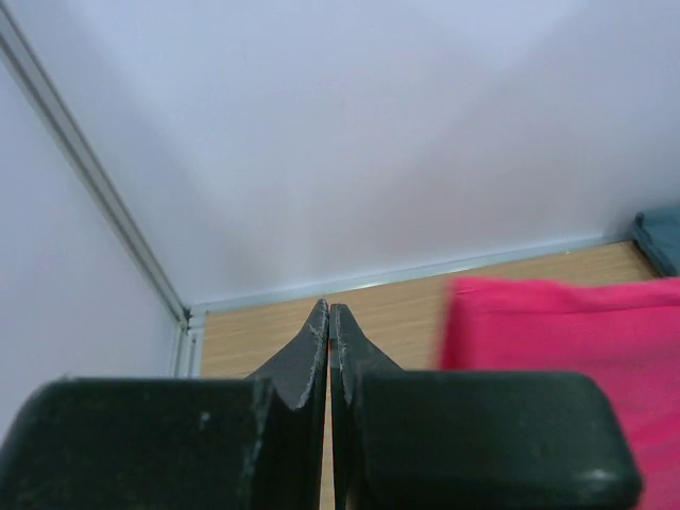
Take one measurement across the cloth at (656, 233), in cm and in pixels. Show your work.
True size ≈ 11.8 cm
Edges: (656, 209), (656, 267)
Apparent size = 267 - 209 = 58 px
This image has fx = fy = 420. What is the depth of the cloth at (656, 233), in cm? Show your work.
Depth = focal length × true size / apparent size = 420 × 11.8 / 58 = 85.4 cm
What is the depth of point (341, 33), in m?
0.542
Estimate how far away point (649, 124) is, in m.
0.707
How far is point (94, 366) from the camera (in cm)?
56.9
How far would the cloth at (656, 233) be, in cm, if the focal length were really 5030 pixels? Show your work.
Depth = focal length × true size / apparent size = 5030 × 11.8 / 58 = 1023.3 cm
